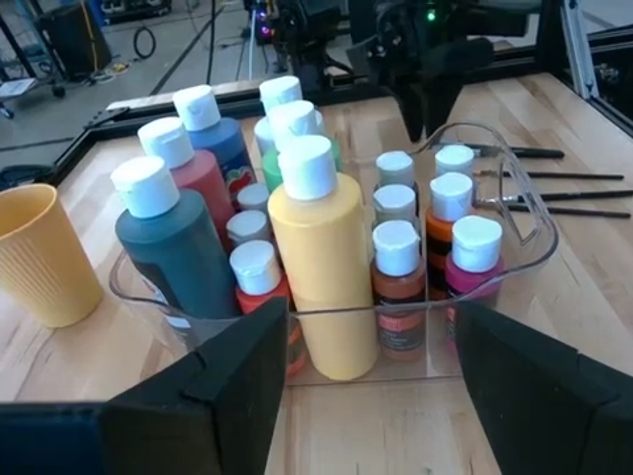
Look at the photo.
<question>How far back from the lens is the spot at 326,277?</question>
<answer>0.224 metres</answer>
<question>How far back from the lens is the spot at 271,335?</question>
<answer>0.088 metres</answer>
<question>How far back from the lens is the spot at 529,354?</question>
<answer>0.073 metres</answer>
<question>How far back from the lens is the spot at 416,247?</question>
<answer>0.241 metres</answer>
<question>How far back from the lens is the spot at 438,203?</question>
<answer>0.272 metres</answer>
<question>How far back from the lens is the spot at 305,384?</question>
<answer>0.296 metres</answer>
